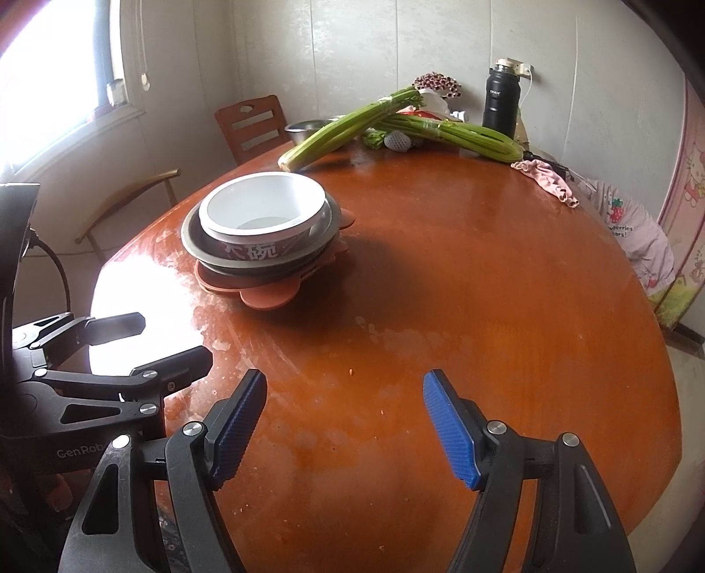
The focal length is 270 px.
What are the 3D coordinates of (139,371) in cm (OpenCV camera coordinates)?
(-9.8, 3.3, 9.7)

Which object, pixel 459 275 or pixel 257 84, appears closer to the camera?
pixel 459 275

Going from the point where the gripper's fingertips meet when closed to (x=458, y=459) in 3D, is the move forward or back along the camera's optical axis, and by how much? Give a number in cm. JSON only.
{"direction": "back", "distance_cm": 5.7}

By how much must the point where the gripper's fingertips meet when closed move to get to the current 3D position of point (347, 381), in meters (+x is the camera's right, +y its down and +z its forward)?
(-0.001, 0.021, 0.059)

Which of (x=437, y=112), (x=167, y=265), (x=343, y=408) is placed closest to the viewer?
(x=343, y=408)

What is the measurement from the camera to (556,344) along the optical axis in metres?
0.195

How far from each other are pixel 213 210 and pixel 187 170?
1.162m

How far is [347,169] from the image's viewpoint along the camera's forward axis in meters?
0.481

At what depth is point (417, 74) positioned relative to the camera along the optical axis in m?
0.833

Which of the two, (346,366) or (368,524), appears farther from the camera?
(346,366)

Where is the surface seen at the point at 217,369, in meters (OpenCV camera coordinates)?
(-0.104, 0.055, 0.196)

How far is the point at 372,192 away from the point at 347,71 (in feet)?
3.320

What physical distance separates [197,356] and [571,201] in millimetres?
652

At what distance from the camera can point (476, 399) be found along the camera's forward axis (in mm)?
171

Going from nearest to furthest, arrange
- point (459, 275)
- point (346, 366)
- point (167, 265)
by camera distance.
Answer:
point (346, 366) < point (459, 275) < point (167, 265)

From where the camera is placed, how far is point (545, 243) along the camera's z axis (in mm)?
304

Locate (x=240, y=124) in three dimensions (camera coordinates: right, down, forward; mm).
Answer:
(-508, -835, 1027)

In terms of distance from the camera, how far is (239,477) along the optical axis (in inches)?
5.47

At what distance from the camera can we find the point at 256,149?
109.1 cm

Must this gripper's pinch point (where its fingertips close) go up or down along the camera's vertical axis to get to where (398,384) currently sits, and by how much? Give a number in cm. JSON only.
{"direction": "down", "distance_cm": 2.3}

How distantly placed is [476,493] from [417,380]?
0.308 ft

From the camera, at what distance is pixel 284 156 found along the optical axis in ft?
1.499

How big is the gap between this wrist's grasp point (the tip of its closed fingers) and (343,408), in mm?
58

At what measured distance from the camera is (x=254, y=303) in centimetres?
19.4

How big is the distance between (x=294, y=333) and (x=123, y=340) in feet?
0.644

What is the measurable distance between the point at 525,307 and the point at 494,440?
210 mm

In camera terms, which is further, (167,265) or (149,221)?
(149,221)
